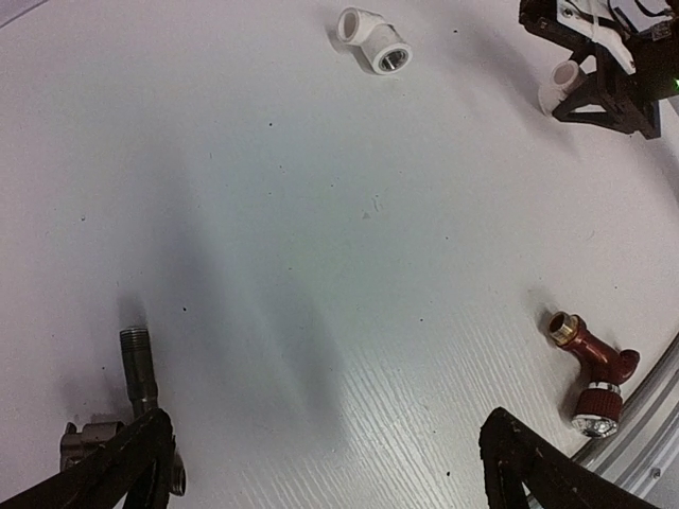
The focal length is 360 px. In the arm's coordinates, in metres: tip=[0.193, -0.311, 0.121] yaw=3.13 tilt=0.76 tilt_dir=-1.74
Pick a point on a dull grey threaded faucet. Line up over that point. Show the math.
Dull grey threaded faucet: pixel (136, 366)
Spot straight below the gripper: (302, 393)
Gap right in the image ≈ -0.101 m
Gap up in the image ≈ 0.010 m
Image right, in the arm's axes = (cos(yaw), sin(yaw)) = (cos(3.13), sin(3.13)) = (-1.000, 0.012)
Image up, in the arm's axes = (-sin(yaw), cos(yaw)) = (-0.012, -1.000)
Move = gap right * image right + gap up * image up = -0.101 * (-1.000, 0.012) + 0.010 * (-0.012, -1.000) = (0.101, -0.011) m
Goal = tip + move = (0.193, -0.311) + (0.101, -0.011) = (0.294, -0.322) m
Distance to move = sqrt(0.101^2 + (-0.011)^2) = 0.102 m
Already lined up (within 0.02 m)? 0.102 >= 0.02, so no
